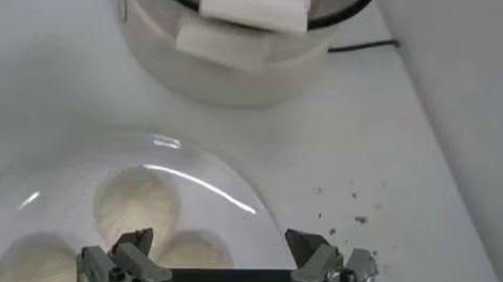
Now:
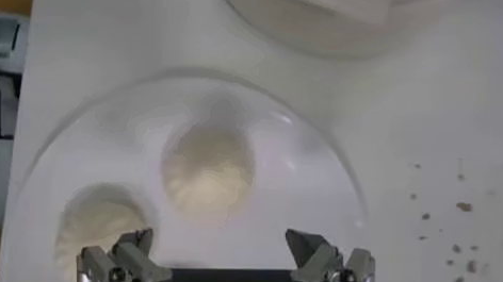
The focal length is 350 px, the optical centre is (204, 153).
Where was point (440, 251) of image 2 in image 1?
hidden
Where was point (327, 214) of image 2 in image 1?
[248, 237]
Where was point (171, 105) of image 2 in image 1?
[99, 155]
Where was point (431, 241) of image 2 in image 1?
hidden
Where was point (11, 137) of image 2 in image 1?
out of view
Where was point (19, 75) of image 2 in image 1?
out of view
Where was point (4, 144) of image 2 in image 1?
out of view
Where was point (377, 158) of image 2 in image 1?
[285, 185]
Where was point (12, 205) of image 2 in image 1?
out of view
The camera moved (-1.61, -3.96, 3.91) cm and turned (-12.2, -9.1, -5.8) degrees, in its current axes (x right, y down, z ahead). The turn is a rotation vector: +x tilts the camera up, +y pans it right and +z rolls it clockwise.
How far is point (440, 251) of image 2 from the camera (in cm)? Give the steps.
In image 1: hidden, so can't triangulate
Estimated depth: about 33.3 cm
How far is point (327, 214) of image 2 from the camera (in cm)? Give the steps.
In image 1: (248, 237)
Lens distortion: small
With the camera's turn undone = (248, 237) rotated by (12.2, 9.1, 5.8) degrees = (299, 169)
Shift in y = 169 - 214 = -45 px
Pixels from centre = 169 - 153 = 16 px
Depth = (focal length * move down - pixels from centre * move ahead) / shift = (350 * (-3.96) - 16 * 3.91) / (-45) = (-1386 - 62.56) / (-45) = -1448.56 / (-45) = 32.2 cm
